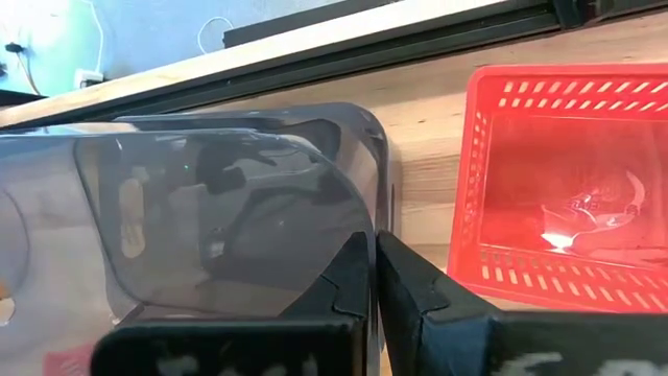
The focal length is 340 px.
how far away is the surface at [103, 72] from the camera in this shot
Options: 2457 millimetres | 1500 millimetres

1500 millimetres

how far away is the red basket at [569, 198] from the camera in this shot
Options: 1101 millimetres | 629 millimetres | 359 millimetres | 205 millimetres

205 millimetres

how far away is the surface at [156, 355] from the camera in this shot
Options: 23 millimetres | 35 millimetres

35 millimetres

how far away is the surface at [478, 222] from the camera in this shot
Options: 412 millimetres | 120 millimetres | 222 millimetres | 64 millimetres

222 millimetres

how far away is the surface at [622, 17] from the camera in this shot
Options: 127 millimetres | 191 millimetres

191 millimetres

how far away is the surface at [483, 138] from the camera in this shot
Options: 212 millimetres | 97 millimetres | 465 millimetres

212 millimetres

